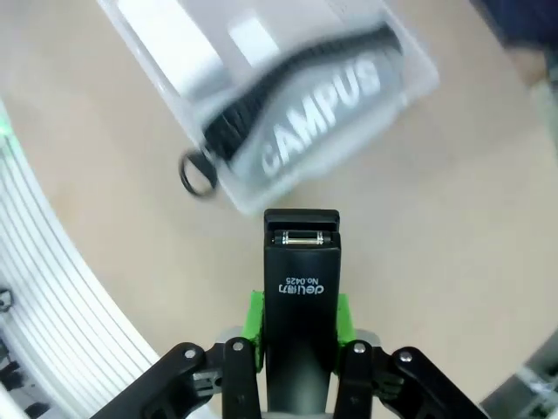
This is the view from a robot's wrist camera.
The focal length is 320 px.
### Measure how far the black stapler at 301,263 and the point at 425,217 are from each other.
approximately 24.0 cm

### So is the point at 425,217 further from the camera than 51 cm, would you say?
no

### How far away from the viewer does the black stapler at 301,263 sit?
approximately 10.8 cm

### Looking at this photo, what's the depth of the point at 234,199?
approximately 31.9 cm

### I want to know how far the point at 539,131 is from the camera.
approximately 26.4 cm

### How far away does the point at 530,196 sit from the point where this was shot?
approximately 27.7 cm

